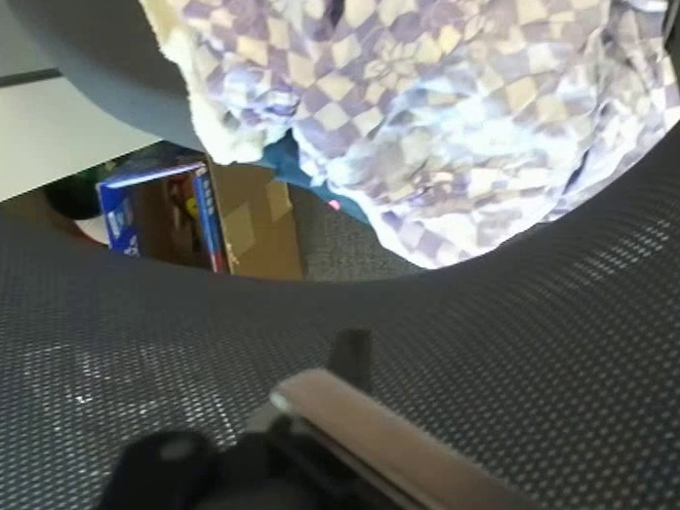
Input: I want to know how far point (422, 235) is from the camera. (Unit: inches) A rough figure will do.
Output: 17 in
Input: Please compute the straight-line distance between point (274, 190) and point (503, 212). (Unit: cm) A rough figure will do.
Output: 100 cm
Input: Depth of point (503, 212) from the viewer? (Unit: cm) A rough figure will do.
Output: 41 cm
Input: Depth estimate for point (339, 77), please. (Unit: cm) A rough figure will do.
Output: 40 cm
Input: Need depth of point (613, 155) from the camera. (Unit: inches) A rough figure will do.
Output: 15 in
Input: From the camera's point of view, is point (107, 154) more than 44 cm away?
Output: Yes
